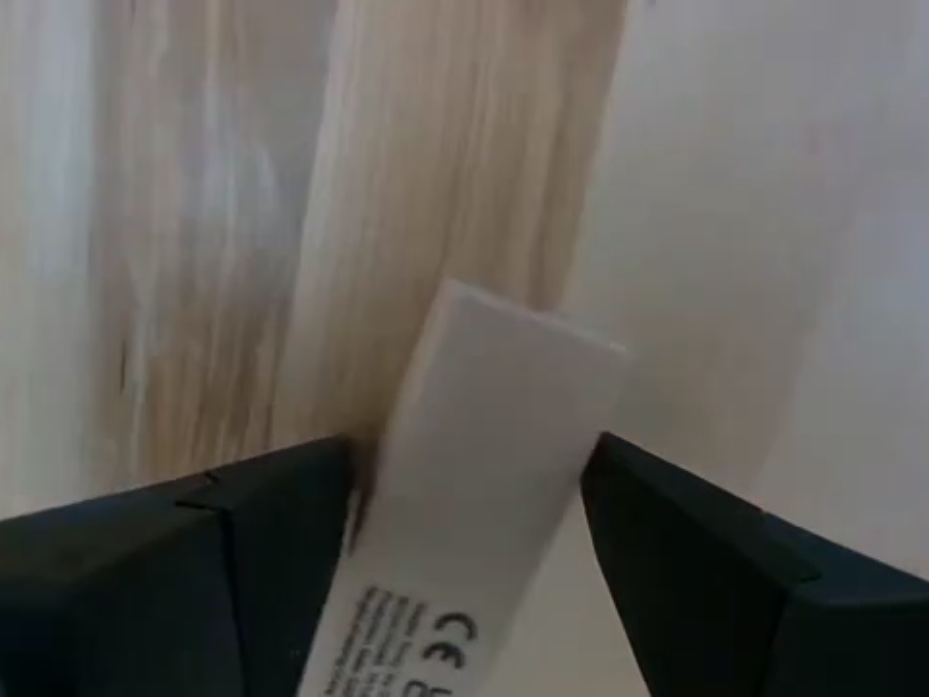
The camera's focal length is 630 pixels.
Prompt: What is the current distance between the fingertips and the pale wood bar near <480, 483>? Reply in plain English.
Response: I estimate 0.015 meters.

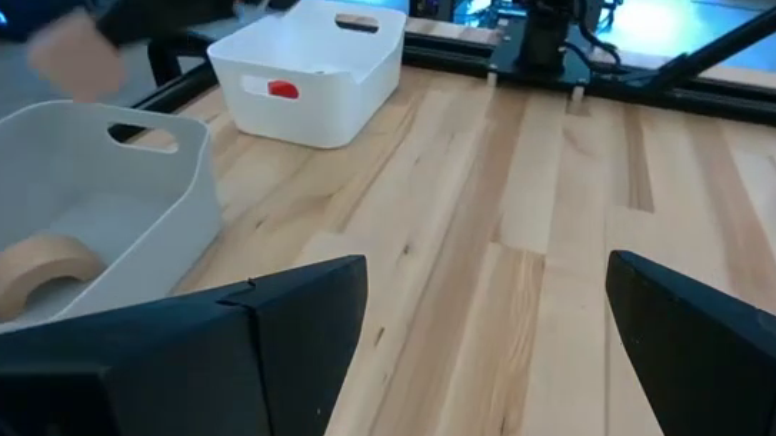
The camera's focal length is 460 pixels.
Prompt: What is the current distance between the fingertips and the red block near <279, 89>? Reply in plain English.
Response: I estimate 0.363 meters.

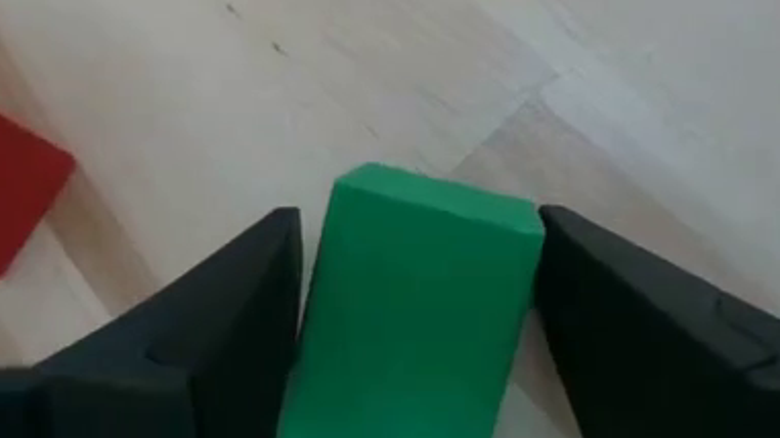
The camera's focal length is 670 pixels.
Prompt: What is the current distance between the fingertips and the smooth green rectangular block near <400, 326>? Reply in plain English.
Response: I estimate 0.024 meters.

